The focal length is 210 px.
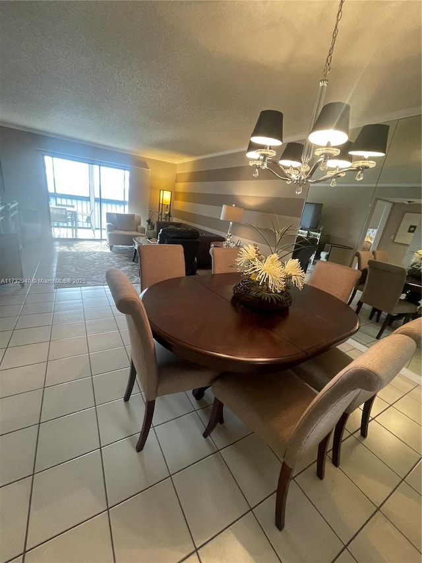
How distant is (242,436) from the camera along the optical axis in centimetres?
137

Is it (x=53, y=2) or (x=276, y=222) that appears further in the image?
(x=276, y=222)

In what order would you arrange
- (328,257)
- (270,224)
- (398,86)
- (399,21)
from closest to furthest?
(399,21) → (398,86) → (328,257) → (270,224)

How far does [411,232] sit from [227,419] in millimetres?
2570

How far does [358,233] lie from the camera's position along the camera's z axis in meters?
2.55

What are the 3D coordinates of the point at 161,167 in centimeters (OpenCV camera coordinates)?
(-150, -346, 651)

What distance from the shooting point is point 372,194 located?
7.77 feet

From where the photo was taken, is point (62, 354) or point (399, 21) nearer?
point (399, 21)

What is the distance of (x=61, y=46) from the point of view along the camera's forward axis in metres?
1.82

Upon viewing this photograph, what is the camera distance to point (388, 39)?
1.33m

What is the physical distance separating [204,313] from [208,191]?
179 inches

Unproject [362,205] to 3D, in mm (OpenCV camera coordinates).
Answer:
(1755, -876, 2465)

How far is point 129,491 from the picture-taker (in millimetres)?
1048

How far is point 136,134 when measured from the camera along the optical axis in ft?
13.6

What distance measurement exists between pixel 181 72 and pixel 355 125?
6.52 ft

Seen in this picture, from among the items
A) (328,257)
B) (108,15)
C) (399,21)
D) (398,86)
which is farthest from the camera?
(328,257)

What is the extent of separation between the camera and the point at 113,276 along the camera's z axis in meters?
1.05

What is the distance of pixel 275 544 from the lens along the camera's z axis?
37.3 inches

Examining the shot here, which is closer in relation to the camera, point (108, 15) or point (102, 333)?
point (108, 15)

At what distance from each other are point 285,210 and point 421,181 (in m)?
1.44

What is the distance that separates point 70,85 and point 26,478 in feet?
11.9

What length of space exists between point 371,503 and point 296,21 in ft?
9.09

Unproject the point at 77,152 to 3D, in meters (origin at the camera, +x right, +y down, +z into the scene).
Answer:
(-3.33, -3.23, 5.33)
